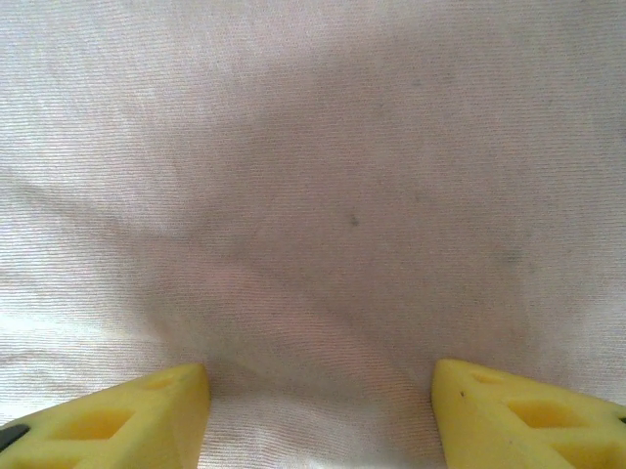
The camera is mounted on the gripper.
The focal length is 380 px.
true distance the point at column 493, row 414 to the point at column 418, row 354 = 3 cm
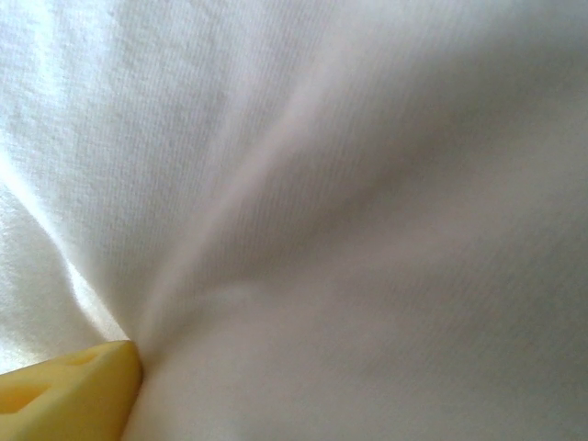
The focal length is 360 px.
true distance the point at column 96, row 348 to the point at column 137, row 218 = 3 cm
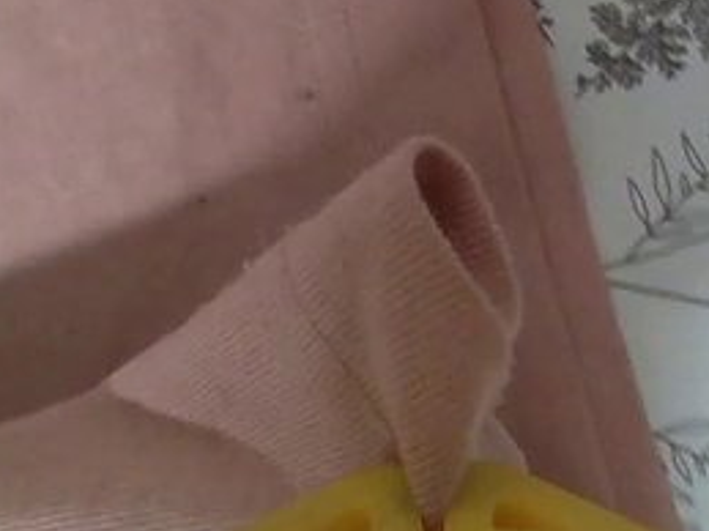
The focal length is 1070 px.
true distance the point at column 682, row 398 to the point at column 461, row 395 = 7 cm
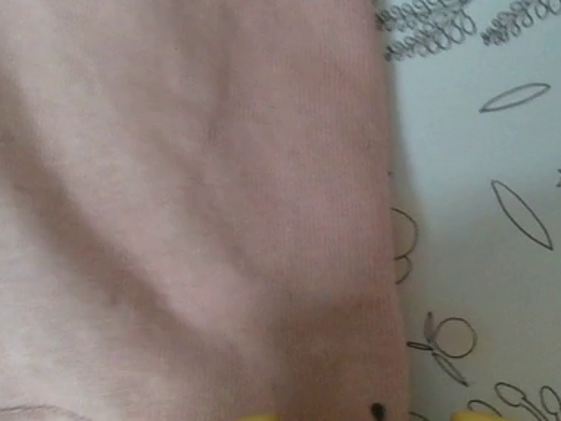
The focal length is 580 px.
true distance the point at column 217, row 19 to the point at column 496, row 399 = 8 cm
